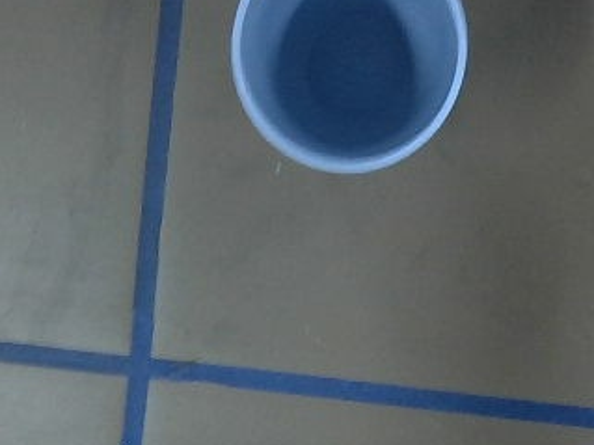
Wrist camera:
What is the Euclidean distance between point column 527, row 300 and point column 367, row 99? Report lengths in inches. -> 4.7
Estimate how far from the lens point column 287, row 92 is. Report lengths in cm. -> 37.7
